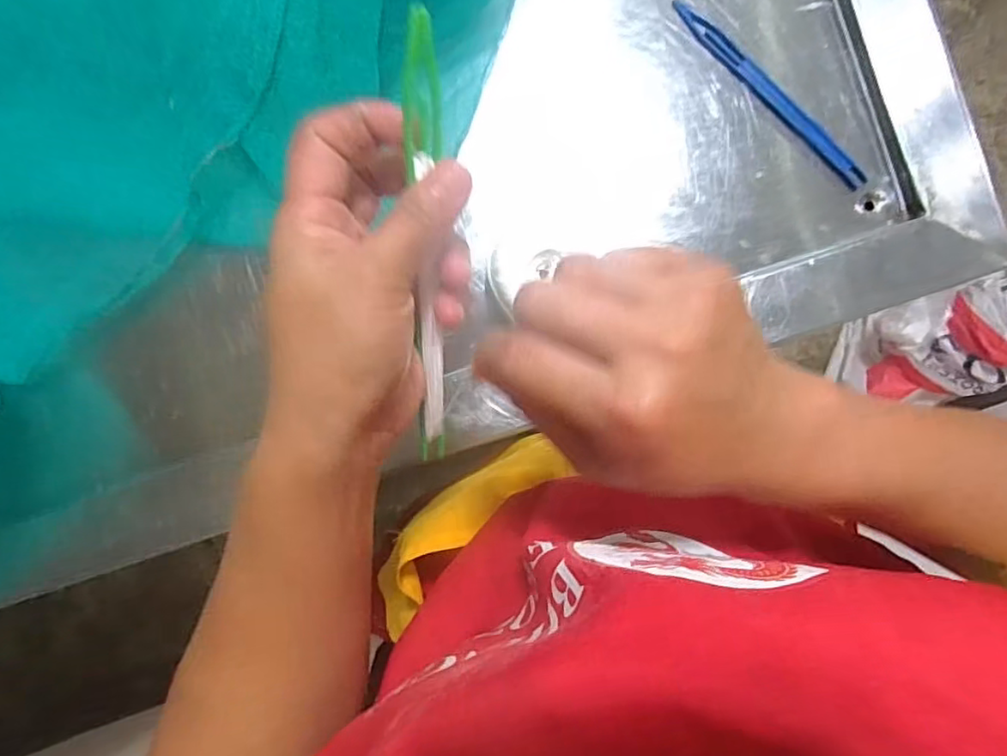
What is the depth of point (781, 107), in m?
0.427
